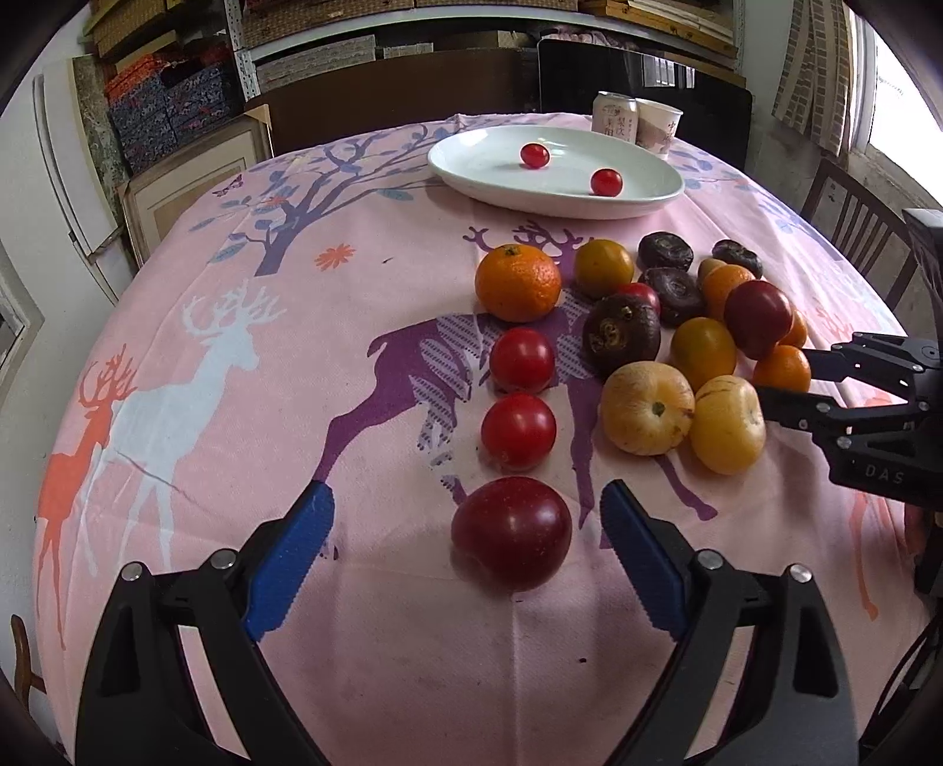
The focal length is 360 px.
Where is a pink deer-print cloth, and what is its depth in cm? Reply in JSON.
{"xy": [302, 330], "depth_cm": 20.3}
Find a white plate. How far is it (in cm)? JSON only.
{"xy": [479, 163], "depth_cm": 33.8}
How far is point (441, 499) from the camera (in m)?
0.140
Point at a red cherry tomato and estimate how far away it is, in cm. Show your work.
Location: (518, 426)
Edge pixels: (491, 458), (545, 404)
Apparent span = sqrt((545 - 491)^2 + (458 - 404)^2) = 76 px
True span ≈ 2.9 cm
Distance from the camera = focal length * true span / apparent span = 360 * 2.9 / 76 = 13.7 cm
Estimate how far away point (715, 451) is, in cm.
12.0
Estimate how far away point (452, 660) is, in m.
0.100
